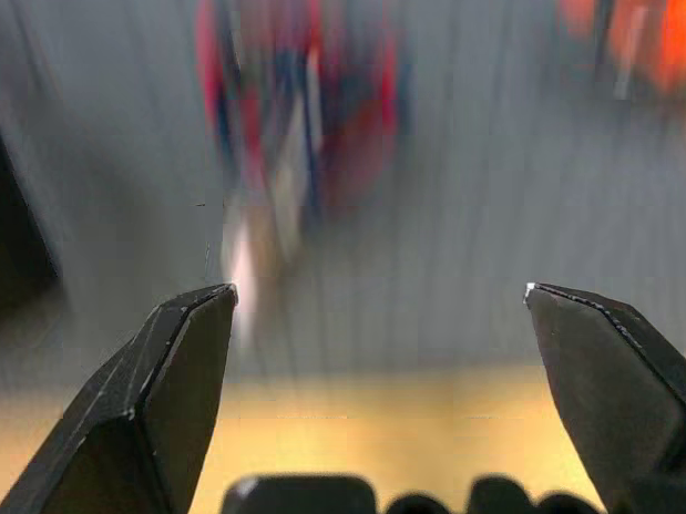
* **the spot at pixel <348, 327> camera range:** 305 mm.
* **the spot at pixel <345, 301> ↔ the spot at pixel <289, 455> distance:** 128 mm.
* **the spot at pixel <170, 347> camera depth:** 71 mm.
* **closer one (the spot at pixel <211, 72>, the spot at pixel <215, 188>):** The spot at pixel <211, 72>.
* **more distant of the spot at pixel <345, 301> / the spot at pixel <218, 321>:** The spot at pixel <345, 301>.
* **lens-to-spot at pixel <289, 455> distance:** 320 mm.
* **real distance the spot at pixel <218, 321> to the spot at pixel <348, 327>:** 219 mm.
